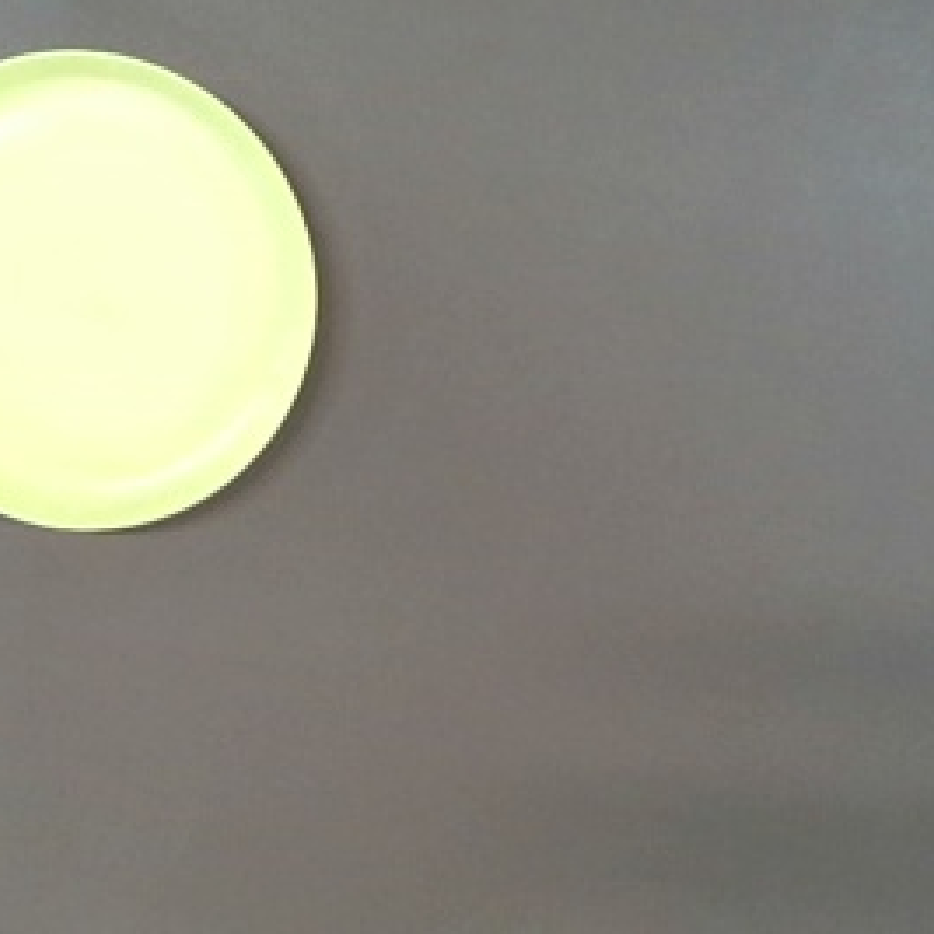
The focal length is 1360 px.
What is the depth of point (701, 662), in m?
0.566
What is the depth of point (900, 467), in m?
0.546
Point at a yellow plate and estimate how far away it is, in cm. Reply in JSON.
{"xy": [78, 288], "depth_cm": 53.8}
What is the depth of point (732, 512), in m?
0.552
